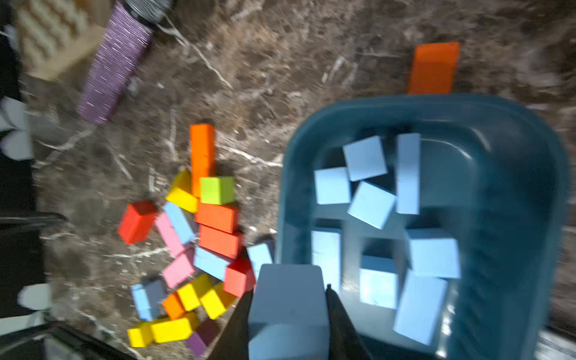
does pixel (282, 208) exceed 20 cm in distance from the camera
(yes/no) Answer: no
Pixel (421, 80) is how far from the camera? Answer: 16.7 cm
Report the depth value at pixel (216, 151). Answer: 27.1 cm
